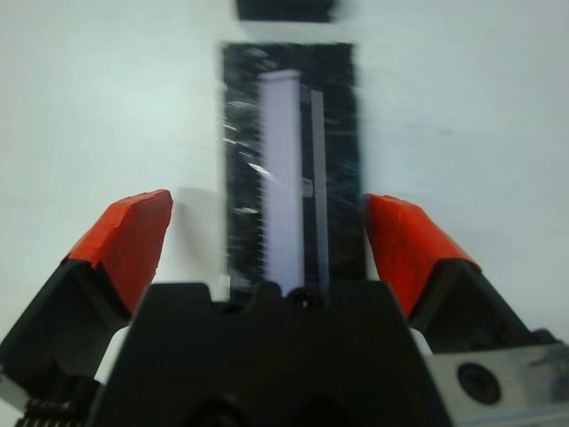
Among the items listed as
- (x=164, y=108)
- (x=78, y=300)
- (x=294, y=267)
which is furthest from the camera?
(x=164, y=108)

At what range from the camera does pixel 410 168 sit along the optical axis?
129mm

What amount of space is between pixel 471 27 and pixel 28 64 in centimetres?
22.3

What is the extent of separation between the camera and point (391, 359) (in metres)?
0.045

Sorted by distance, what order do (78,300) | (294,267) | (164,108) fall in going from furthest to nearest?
1. (164,108)
2. (294,267)
3. (78,300)

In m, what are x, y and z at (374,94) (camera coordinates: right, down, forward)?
(0.052, -0.063, 0.130)

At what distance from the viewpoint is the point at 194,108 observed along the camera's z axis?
128 mm

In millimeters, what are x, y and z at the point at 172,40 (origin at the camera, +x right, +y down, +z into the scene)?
(-46, -88, 128)

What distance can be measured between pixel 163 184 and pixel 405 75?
130 millimetres

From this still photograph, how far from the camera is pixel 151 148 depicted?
0.127m

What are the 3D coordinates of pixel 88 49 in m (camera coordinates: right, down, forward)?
(-0.086, -0.084, 0.127)

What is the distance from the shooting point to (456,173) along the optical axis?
12.9 cm

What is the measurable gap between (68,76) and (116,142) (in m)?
0.040

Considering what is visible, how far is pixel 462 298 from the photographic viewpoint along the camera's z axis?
6.9 cm

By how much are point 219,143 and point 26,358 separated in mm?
103

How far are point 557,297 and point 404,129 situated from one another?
11.3 cm

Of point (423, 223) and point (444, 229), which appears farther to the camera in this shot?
point (444, 229)

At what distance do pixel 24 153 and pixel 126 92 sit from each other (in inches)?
2.22

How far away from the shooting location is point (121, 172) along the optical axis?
126 millimetres

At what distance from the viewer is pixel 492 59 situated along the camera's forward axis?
133 mm

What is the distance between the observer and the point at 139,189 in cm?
12.6

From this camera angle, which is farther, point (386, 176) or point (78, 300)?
point (386, 176)
